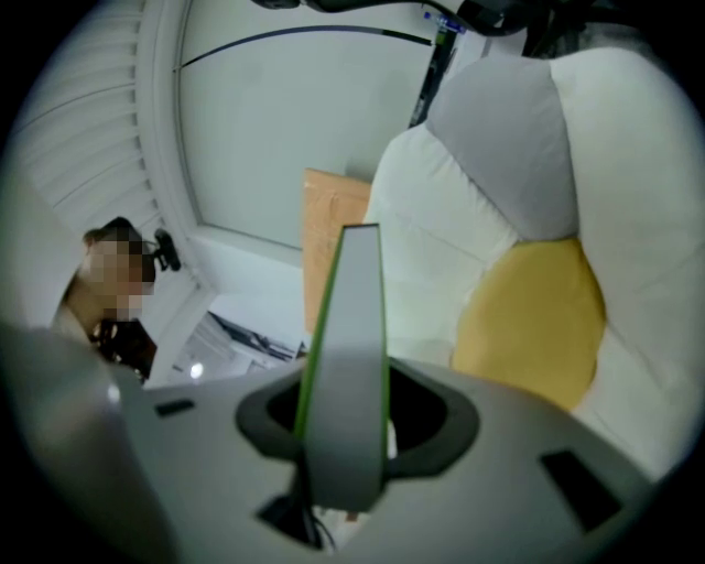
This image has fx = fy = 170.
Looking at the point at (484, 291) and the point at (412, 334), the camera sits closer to the point at (484, 291).
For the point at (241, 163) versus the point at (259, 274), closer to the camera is the point at (241, 163).
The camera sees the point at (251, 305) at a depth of 2203 millimeters.
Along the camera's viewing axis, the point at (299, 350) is 2114 millimeters out.
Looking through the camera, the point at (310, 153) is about 951 millimeters away.
